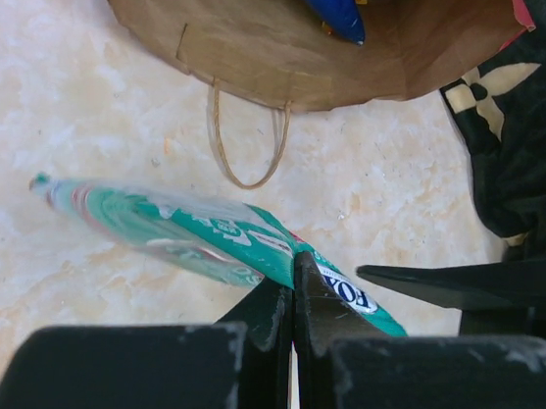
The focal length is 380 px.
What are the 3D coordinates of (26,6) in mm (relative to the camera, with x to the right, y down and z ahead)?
(-187, -150, 302)

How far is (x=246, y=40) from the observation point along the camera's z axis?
0.38m

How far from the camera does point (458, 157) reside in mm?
504

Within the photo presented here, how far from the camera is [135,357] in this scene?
0.03 m

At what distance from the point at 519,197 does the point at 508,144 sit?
2.73 inches

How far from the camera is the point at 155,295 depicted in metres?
0.30

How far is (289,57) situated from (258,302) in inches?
13.96

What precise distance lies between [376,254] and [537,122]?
259mm

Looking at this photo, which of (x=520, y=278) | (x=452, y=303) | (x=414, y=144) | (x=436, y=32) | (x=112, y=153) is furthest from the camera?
(x=414, y=144)

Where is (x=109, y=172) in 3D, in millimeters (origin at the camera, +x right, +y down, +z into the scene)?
(-127, -25, 304)

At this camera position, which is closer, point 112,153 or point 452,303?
point 452,303

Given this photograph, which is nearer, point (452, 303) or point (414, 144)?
point (452, 303)

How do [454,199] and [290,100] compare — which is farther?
[454,199]

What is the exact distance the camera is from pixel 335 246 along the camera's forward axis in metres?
0.39

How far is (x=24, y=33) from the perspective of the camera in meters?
0.30

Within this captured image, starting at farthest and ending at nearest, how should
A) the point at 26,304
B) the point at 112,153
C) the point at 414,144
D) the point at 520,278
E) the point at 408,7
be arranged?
the point at 414,144
the point at 408,7
the point at 112,153
the point at 26,304
the point at 520,278

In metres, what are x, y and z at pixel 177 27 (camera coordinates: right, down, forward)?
(-0.085, -0.159, 0.351)

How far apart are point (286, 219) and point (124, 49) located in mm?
203

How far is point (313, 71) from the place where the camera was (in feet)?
1.31

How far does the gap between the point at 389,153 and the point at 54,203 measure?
0.34 metres

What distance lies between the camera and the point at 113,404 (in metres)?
0.03

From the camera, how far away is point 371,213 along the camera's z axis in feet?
1.36

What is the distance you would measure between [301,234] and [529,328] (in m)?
0.21
